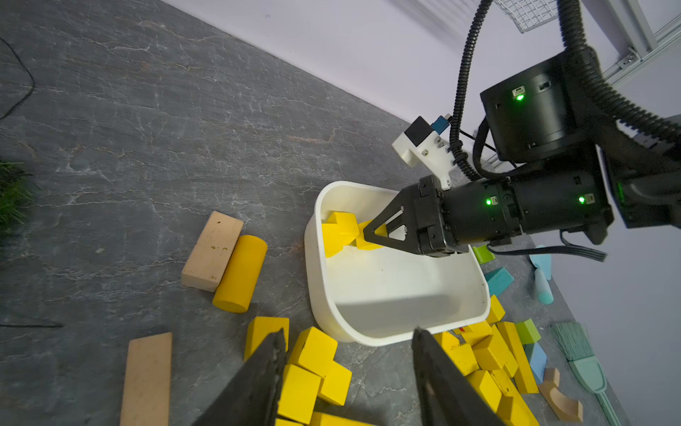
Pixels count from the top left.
[request] Does the yellow cylinder lie closer than 10 cm to the tips of the claw? Return a boolean.
[reply] False
